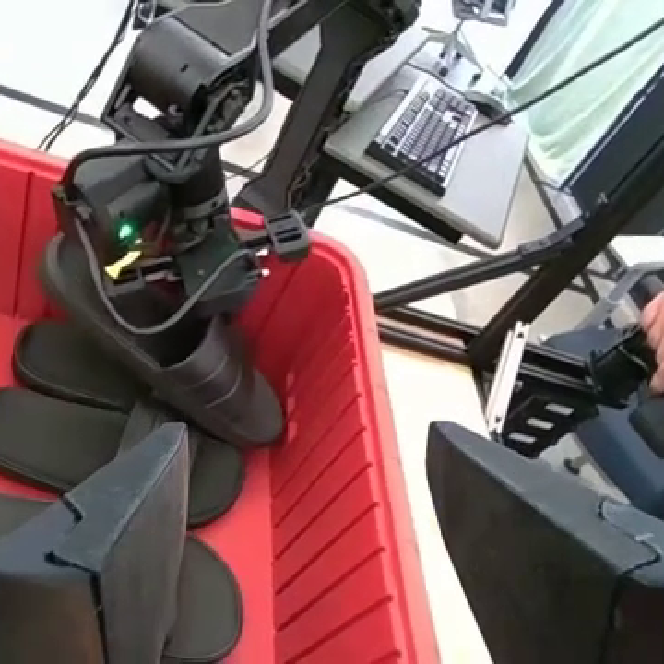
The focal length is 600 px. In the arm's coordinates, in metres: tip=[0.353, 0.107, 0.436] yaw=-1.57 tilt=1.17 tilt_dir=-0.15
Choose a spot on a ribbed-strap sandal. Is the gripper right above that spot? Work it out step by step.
Ribbed-strap sandal: at (205, 384)
Where the gripper would land: below the picture
Gap right in the picture ≈ 0.053 m
Gap up in the picture ≈ 0.283 m
Picture right, in the arm's axes = (cos(yaw), sin(yaw)) = (cos(-1.57), sin(-1.57)) = (0.001, -1.000)
Picture up, in the arm's axes = (-sin(yaw), cos(yaw)) = (1.000, 0.001)
Move = gap right × picture right + gap up × picture up = 0.053 × (0.001, -1.000) + 0.283 × (1.000, 0.001) = (0.283, -0.053) m
Goal = tip + move = (0.353, 0.107) + (0.283, -0.053) = (0.636, 0.054) m
Length of the move = √(0.283² + (-0.053)²) = 0.288 m
Lined up (within 0.02 m)? 0.288 ≥ 0.02, so no
